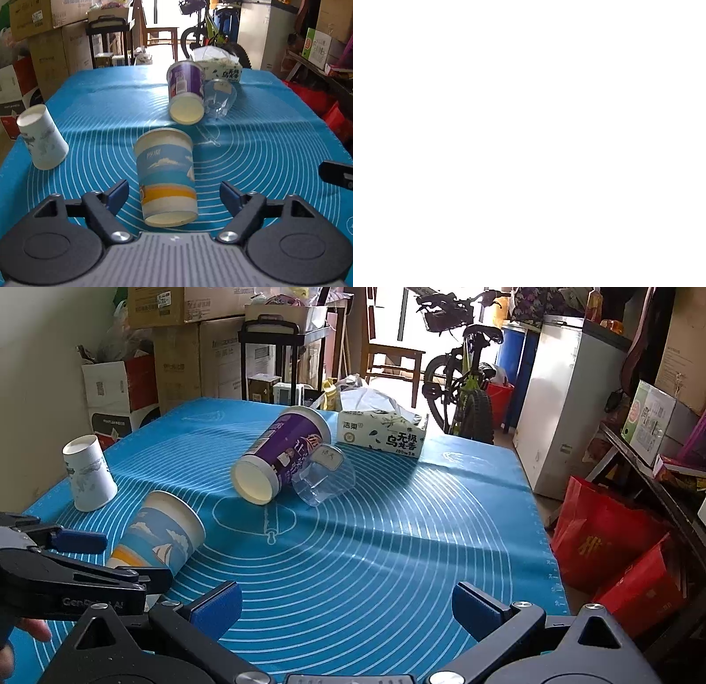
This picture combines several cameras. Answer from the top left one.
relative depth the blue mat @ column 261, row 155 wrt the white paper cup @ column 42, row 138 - 61 mm
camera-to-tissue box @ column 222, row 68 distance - 439 mm
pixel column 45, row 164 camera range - 220 mm
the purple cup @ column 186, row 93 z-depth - 278 mm
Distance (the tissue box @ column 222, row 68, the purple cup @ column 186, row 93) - 224 mm
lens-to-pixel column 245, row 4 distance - 1353 mm
